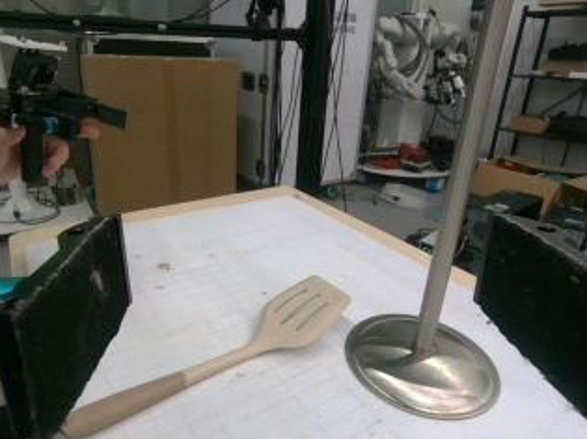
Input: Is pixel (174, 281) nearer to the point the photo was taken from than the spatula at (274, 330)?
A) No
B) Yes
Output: A) No
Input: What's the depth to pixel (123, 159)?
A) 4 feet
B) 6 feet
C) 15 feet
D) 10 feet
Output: B) 6 feet
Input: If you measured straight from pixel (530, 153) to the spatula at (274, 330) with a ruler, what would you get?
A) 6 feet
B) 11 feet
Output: B) 11 feet
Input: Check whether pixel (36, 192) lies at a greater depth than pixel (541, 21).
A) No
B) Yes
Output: A) No
